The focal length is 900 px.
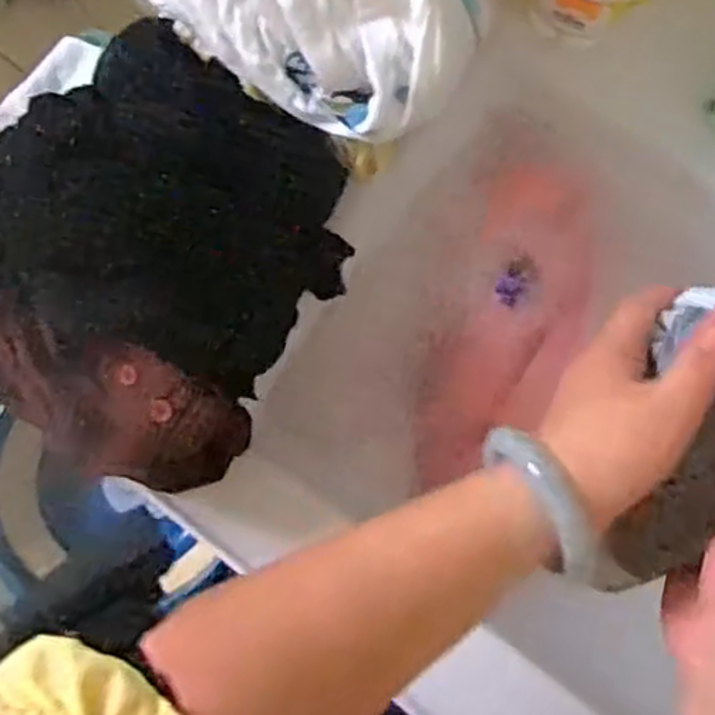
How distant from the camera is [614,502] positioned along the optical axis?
38.2cm

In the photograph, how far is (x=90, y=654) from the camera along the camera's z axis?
340 mm

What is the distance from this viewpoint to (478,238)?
636mm

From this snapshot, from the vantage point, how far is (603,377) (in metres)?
0.405

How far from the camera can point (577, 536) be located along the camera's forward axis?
0.385 metres

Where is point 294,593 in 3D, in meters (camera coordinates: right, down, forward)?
(-0.024, 0.088, 0.367)

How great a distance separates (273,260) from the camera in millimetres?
557

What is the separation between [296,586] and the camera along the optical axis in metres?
0.368

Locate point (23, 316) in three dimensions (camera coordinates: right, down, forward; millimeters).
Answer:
(-179, -25, 484)

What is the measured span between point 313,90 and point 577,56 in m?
0.214

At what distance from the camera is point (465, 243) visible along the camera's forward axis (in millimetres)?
635

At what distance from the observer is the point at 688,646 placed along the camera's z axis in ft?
1.351

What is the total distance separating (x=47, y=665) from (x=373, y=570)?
123 millimetres

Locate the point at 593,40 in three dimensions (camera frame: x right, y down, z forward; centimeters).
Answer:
(16.7, -22.6, 61.1)

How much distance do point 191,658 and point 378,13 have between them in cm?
33.7

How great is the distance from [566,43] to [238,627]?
0.449 m
